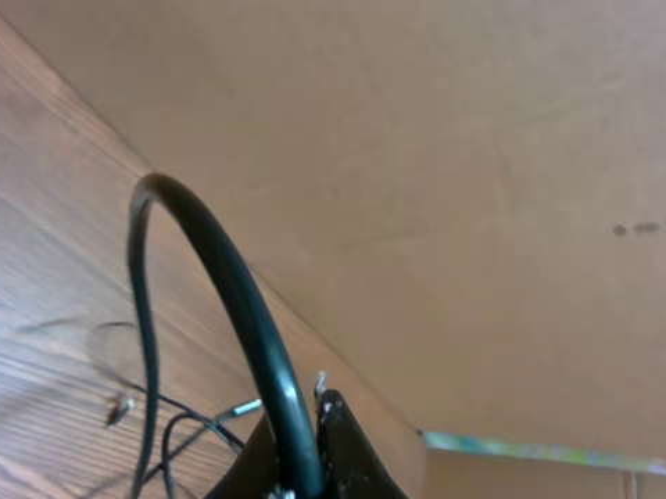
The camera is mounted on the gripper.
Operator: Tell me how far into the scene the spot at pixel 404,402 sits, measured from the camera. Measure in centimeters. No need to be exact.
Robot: 102 cm.
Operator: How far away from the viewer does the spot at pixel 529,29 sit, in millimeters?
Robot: 376 mm.
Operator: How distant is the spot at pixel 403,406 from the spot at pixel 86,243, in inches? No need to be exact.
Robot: 31 in.
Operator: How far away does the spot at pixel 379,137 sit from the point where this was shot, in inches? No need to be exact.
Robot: 19 in.
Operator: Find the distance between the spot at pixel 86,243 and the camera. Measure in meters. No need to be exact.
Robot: 0.53 m.
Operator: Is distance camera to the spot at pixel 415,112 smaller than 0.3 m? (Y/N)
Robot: N.
